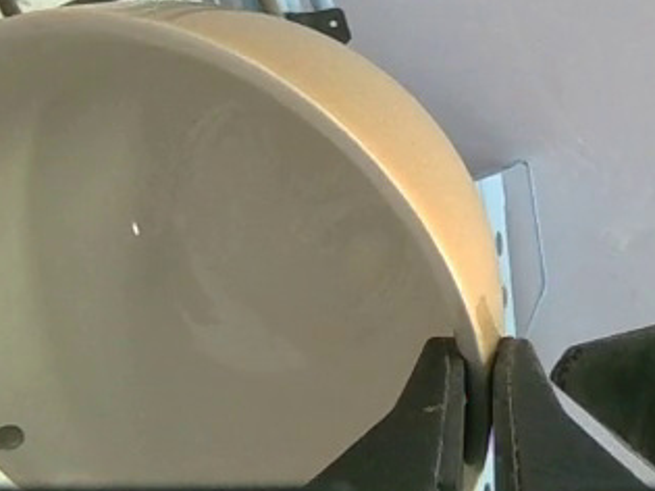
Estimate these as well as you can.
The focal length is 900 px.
**Question:** How far apart are pixel (x=148, y=105) and pixel (x=622, y=36) in real space, point to point in mm?
**Answer:** 557

**Question:** How far into the scene is pixel (x=549, y=252), counting from the camera in mm?
**Answer:** 725

**Question:** Looking at this photo, is pixel (x=335, y=111) farther from the camera than pixel (x=622, y=36)?
**Answer:** no

**Question:** Find the depth of pixel (x=148, y=105). Answer in mm.
**Answer:** 176

**Question:** Out of pixel (x=260, y=290) and pixel (x=329, y=71), which is closer in?
**Answer:** pixel (x=329, y=71)

